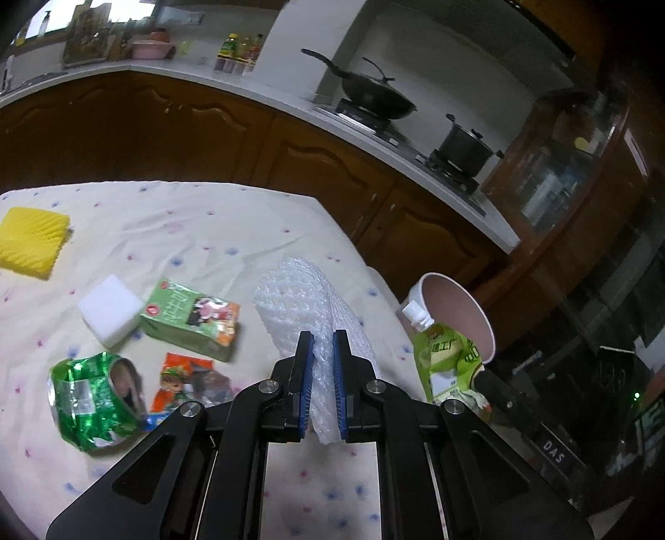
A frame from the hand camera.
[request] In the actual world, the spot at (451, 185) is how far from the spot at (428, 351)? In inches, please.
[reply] About 33.7 inches apart.
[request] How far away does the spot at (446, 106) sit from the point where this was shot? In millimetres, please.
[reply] Somewhere near 959 millimetres.
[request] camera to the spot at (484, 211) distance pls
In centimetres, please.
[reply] Estimated at 83.9 centimetres.
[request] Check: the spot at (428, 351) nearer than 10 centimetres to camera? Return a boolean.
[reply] false
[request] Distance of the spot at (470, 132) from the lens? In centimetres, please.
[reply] Estimated at 76.4 centimetres.
